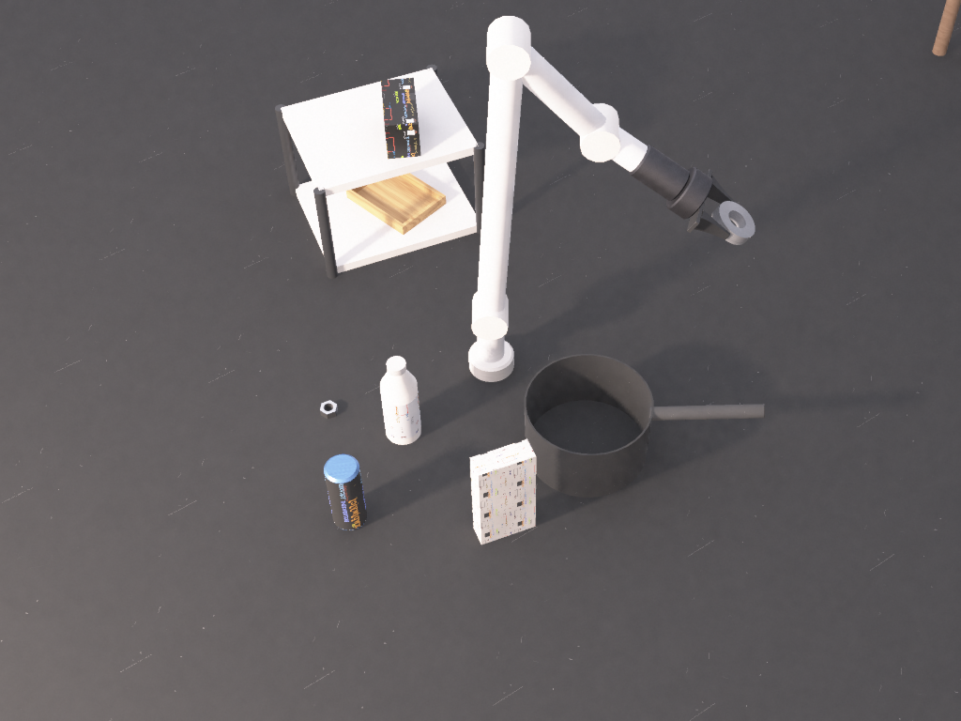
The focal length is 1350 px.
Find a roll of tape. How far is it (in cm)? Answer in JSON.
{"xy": [739, 219], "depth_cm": 202.2}
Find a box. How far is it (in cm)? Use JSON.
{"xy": [401, 118], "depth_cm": 227.1}
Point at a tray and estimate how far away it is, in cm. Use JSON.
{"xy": [399, 201], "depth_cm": 251.9}
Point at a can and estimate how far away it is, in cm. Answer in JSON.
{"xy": [345, 492], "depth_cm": 199.1}
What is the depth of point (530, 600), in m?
1.986
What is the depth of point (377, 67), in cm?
281.4
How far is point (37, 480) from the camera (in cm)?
215.0
